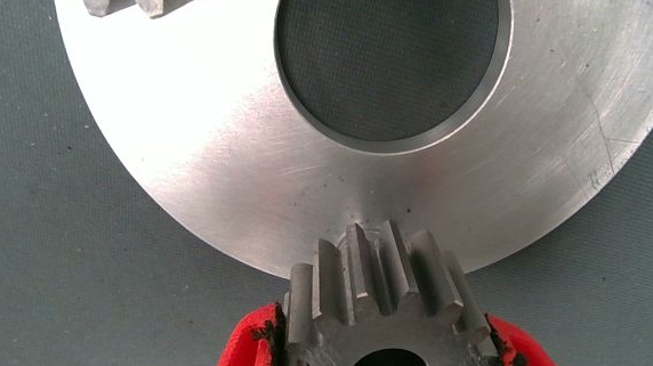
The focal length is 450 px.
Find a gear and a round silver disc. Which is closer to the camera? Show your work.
Gear: pixel (388, 342), depth ≈ 7.8 cm
Round silver disc: pixel (190, 98), depth ≈ 10.0 cm
Depths: 7.8 < 10.0
Closer: gear
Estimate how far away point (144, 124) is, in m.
0.103
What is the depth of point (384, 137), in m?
0.111
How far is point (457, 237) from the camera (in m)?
0.124
